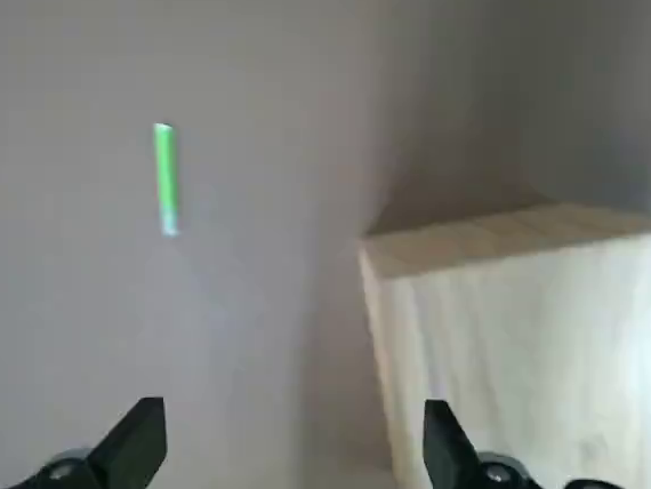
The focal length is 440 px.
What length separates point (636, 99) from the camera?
52.3 centimetres

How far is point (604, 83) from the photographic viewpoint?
0.519 m

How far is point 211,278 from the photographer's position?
0.552 m

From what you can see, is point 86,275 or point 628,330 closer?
point 628,330

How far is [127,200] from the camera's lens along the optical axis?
21.07 inches

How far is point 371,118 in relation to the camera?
52.3 cm

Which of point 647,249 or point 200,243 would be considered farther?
point 200,243

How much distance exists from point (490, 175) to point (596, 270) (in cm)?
21.0

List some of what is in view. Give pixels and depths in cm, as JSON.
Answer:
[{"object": "green stick", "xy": [165, 176], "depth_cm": 53.0}]

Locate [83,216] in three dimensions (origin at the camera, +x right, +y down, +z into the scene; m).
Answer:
(-0.296, -0.034, 0.538)

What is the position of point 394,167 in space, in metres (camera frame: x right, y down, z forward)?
(0.082, -0.091, 0.532)

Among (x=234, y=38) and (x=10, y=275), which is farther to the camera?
(x=10, y=275)

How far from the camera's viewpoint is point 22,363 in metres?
0.568

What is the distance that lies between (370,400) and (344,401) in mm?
35

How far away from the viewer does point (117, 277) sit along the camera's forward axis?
0.551 m

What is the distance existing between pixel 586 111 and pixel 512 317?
1.016 feet

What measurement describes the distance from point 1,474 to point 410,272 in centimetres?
63.8

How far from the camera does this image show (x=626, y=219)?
0.405 meters
